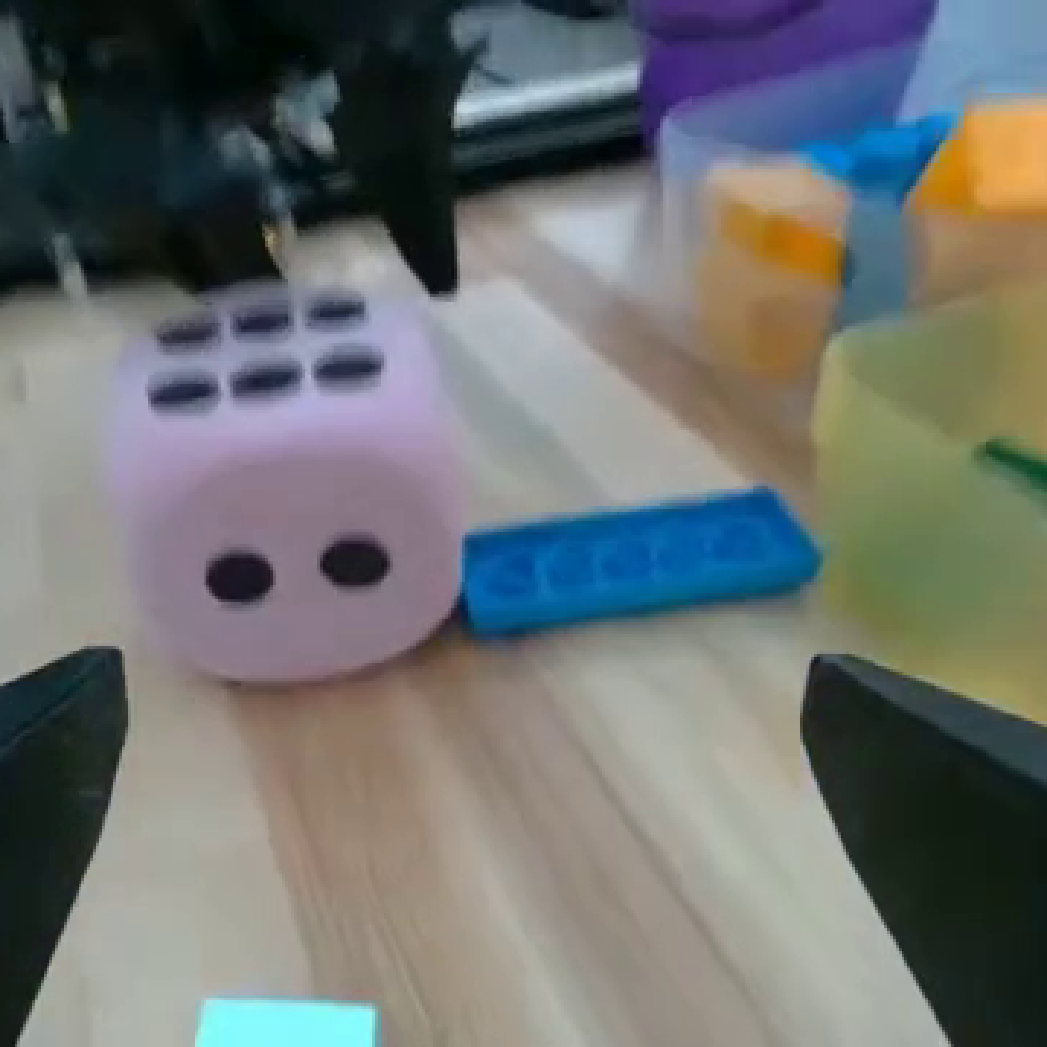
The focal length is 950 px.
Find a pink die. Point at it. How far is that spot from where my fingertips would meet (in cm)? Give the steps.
Where the fingertips would meet: pixel (479, 690), depth: about 10.9 cm
Pink die: pixel (280, 437), depth: about 20.7 cm
Ahead = object depth - fingertip depth = 20.7 - 10.9 = 9.8 cm
Right of the fingertips: about -3.4 cm
Down from the fingertips: about -3.9 cm
Total distance = sqrt(ahead^2 + right^2 + down^2) = sqrt(9.8^2 + (-3.4)^2 + (-3.9)^2) = 11.1 cm
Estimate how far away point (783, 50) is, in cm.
39.5
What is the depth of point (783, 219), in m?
0.296
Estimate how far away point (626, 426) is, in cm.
33.7
